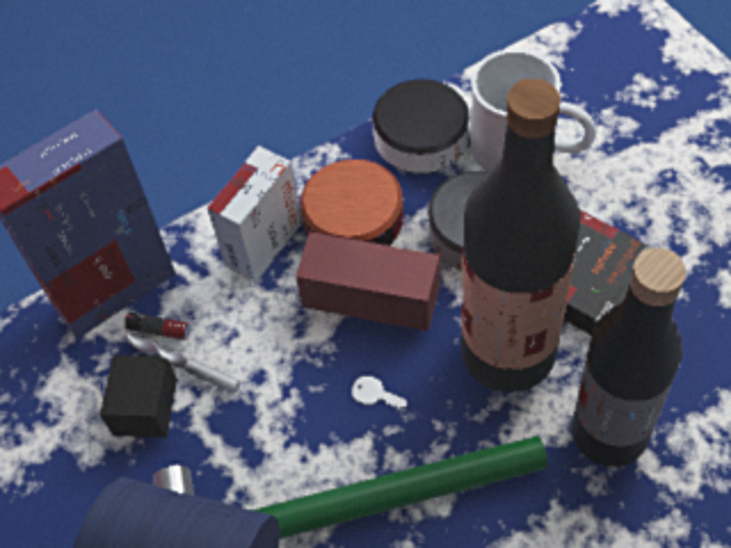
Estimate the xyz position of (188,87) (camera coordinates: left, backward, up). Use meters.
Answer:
(0.305, -1.922, 0.323)

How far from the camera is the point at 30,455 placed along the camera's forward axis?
0.84m

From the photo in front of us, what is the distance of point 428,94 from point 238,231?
226mm

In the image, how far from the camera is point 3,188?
0.75 m

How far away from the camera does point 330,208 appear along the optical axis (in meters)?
0.90

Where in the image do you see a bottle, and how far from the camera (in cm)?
(631, 364), 67.7 cm

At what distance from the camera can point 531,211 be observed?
0.66 metres

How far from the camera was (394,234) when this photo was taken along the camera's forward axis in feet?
2.98

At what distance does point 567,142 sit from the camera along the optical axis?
3.063 feet

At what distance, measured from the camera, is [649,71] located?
100.3 cm

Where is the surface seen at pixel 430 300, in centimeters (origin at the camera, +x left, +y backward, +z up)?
(-5.1, -85.1, -2.0)

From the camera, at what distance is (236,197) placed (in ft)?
2.79

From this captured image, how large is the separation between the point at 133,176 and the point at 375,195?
0.665 ft

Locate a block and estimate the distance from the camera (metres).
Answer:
(140, 396), 0.819 metres

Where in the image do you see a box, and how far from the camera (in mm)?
(256, 213), 855 mm

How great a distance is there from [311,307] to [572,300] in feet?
0.69
